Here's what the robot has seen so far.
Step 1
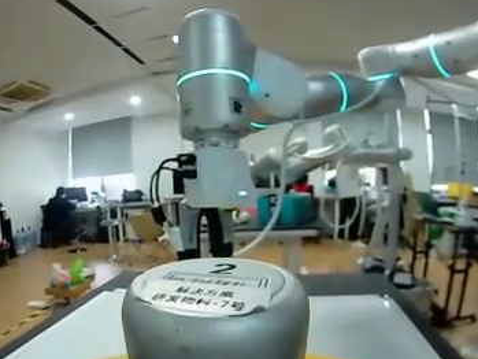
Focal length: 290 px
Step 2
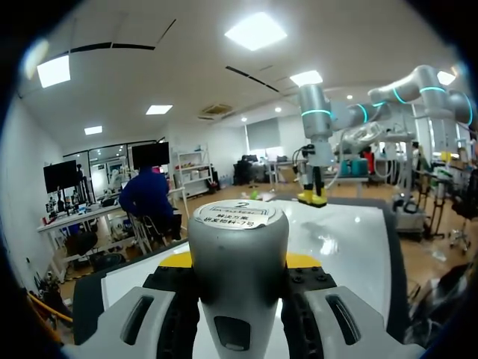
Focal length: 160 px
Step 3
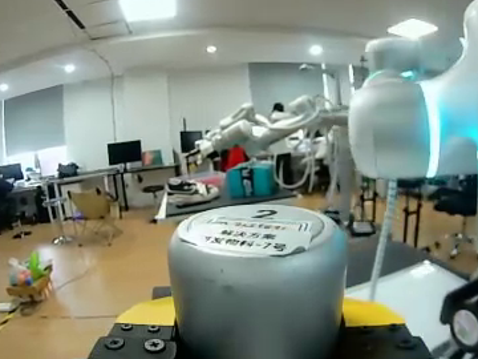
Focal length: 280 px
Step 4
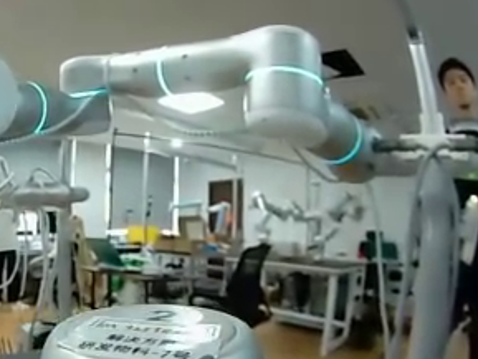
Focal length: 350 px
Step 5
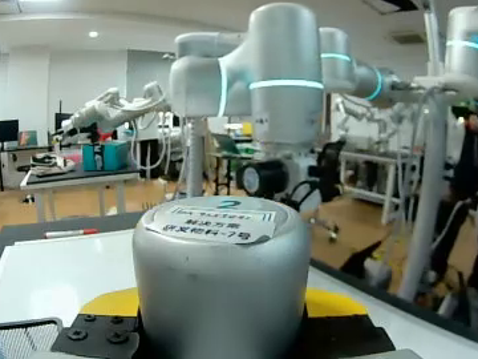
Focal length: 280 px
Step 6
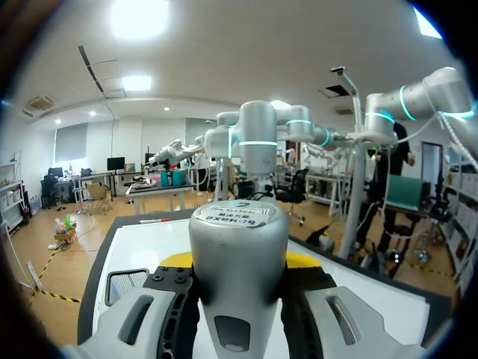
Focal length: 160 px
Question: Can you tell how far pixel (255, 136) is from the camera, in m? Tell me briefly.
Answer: Estimated at 0.37 m.

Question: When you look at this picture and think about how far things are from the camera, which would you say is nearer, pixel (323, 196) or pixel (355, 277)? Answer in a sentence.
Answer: Pixel (355, 277) is nearer the lens.

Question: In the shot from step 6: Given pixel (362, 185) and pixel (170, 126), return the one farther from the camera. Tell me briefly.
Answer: Looks like pixel (170, 126).

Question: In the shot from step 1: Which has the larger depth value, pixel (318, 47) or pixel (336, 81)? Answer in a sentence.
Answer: Pixel (318, 47) lies farther out.

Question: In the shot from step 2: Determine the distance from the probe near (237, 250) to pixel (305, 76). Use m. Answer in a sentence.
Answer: It comes to 3.55 m.

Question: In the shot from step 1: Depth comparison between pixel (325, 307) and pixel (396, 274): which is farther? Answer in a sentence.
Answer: Pixel (396, 274) is farther.

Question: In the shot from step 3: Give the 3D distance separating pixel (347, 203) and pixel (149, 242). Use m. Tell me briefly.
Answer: Best guess: 2.24 m.

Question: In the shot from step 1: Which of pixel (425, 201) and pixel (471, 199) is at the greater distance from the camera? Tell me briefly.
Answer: Probably pixel (471, 199).

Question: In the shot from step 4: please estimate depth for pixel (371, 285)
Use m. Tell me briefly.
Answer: Roughly 3.83 m.

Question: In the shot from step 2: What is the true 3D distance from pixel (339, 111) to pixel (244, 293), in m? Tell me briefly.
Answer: Straight line: 0.59 m.

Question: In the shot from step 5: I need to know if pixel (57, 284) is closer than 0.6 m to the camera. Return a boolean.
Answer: True

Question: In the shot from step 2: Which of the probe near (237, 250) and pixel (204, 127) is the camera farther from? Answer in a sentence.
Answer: The farther one is pixel (204, 127).

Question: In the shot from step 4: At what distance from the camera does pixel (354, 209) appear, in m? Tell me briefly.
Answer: Roughly 3.34 m.

